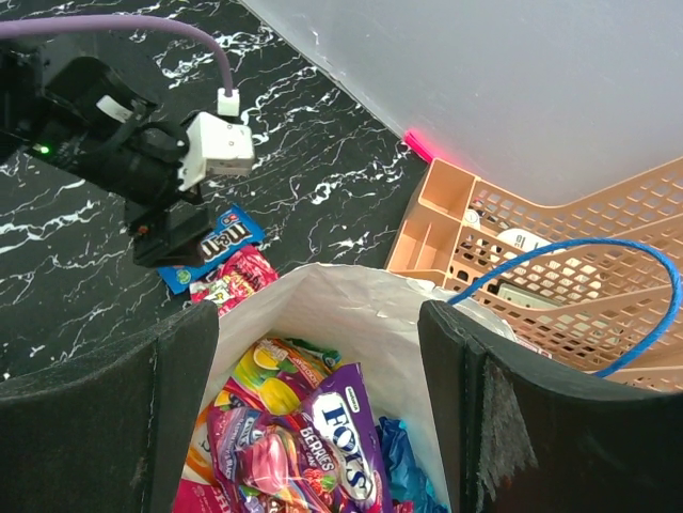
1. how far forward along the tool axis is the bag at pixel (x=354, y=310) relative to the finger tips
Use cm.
approx. 8.7 centimeters
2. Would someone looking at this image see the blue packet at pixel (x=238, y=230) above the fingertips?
yes
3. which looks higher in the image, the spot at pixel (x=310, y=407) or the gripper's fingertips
the gripper's fingertips
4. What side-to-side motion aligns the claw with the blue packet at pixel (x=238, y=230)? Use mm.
120 millimeters to the left
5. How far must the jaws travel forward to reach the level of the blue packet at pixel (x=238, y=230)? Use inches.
approx. 11.5 inches
